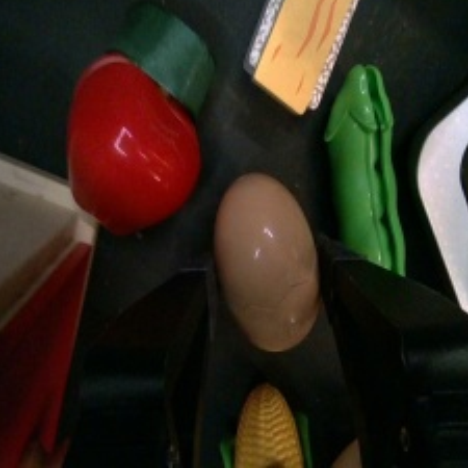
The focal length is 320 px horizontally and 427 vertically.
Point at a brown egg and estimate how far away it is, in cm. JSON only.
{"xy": [265, 252], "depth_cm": 12.2}
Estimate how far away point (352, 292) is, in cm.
9.7
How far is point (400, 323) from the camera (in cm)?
7.6
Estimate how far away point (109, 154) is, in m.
0.129
